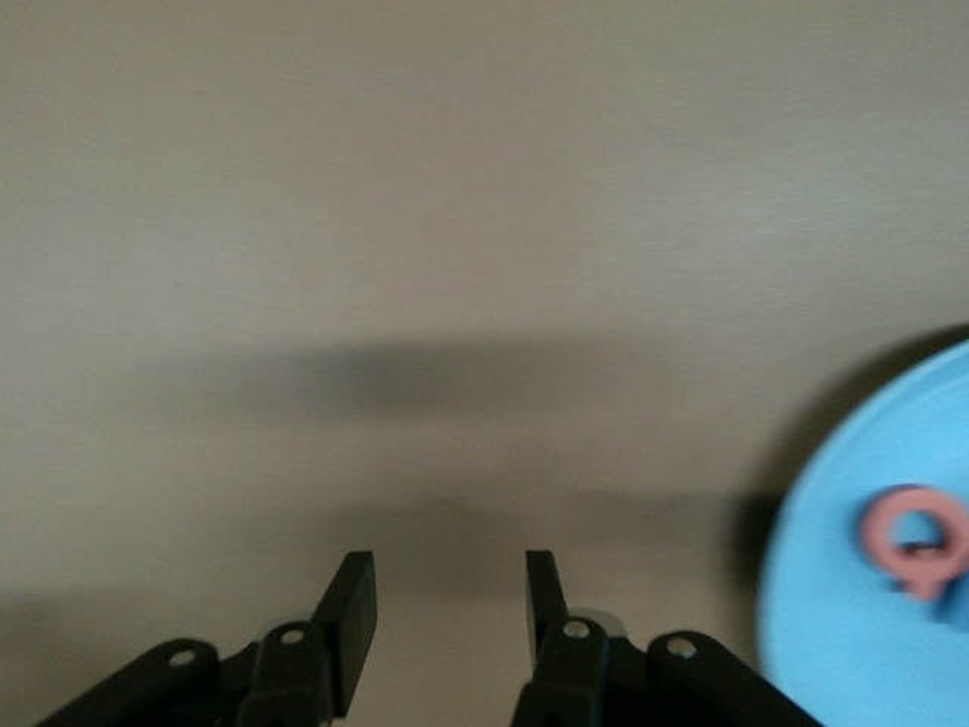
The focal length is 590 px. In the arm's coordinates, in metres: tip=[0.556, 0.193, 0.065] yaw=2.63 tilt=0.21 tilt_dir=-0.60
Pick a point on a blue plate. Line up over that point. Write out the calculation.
Blue plate: pixel (866, 655)
Going straight down, the gripper lands at: (494, 500)
Gap right in the picture ≈ 0.136 m
Gap up in the picture ≈ -0.048 m
Picture right, in the arm's axes = (cos(yaw), sin(yaw)) = (cos(2.63), sin(2.63)) = (-0.872, 0.490)
Picture up, in the arm's axes = (-sin(yaw), cos(yaw)) = (-0.490, -0.872)
Move = gap right * picture right + gap up * picture up = 0.136 * (-0.872, 0.490) + (-0.048) * (-0.490, -0.872) = (-0.095, 0.108) m
New position = tip + move = (0.556, 0.193) + (-0.095, 0.108) = (0.461, 0.301) m
Distance to move = sqrt((-0.095)^2 + 0.108^2) = 0.144 m
Lined up before the move (within 0.02 m)? 0.144 >= 0.02, so no
